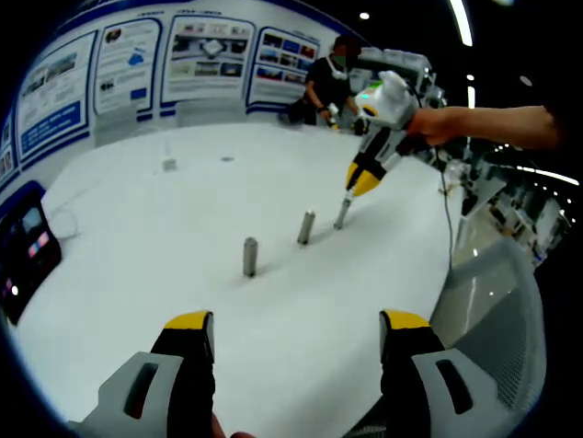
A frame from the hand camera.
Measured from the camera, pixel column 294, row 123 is 41 in away.
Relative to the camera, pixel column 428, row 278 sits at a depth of 11 in.
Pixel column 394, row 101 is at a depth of 8 in.
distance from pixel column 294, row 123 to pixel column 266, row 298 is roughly 41 in
